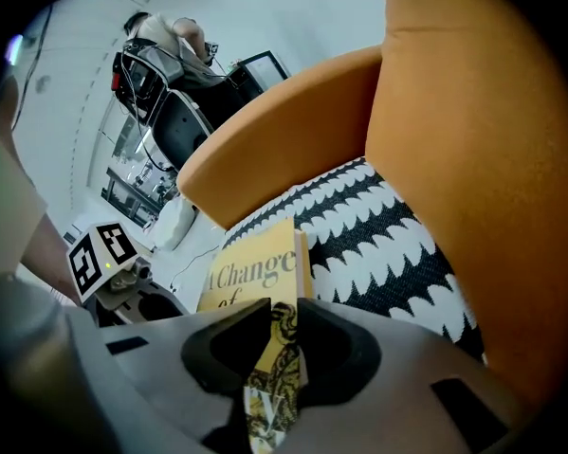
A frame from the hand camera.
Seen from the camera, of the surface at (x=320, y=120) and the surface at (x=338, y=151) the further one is the surface at (x=338, y=151).
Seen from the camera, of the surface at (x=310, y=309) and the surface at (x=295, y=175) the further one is the surface at (x=295, y=175).
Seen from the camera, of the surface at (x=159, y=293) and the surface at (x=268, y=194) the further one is the surface at (x=268, y=194).
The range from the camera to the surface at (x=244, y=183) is 255 millimeters.
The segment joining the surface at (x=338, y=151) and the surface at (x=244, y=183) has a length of 177 millimeters.
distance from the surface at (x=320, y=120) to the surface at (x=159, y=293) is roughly 357 millimeters
